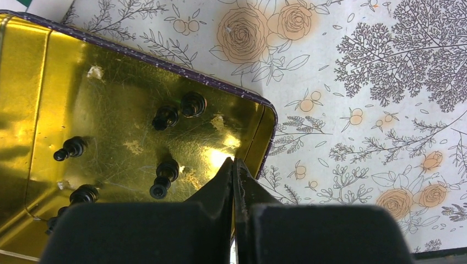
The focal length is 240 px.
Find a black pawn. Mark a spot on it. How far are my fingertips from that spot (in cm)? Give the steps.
Where the fingertips would meet: pixel (234, 164), depth: about 14.9 cm
Black pawn: pixel (73, 148), depth: about 18.6 cm
Ahead = object depth - fingertip depth = 18.6 - 14.9 = 3.7 cm
Right of the fingertips: about -12.7 cm
Down from the fingertips: about -0.7 cm
Distance = sqrt(ahead^2 + right^2 + down^2) = sqrt(3.7^2 + (-12.7)^2 + (-0.7)^2) = 13.2 cm
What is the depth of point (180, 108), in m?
0.19
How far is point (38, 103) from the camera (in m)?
0.18
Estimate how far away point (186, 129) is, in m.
0.20
